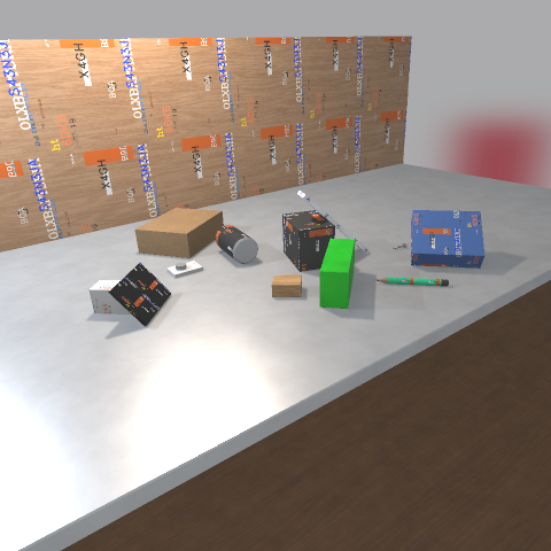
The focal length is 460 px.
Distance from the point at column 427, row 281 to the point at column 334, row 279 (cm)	22.2
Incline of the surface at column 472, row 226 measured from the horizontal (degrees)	33
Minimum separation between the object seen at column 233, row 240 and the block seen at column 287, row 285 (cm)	14.7
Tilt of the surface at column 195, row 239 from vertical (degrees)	0
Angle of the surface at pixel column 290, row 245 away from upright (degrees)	0
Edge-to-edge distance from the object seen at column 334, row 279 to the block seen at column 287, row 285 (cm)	4.3
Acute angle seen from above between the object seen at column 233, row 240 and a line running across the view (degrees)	62
